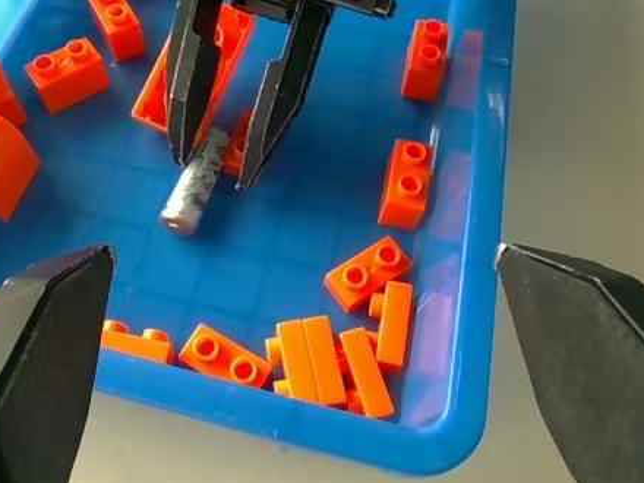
**Would the battery seen at <183, 208> be left of centre in a horizontally flipped copy of this image?**
No.

**Scanning the photo from its left edge to its right, does the centre come before or after the battery seen at <183, 208>?**
After.

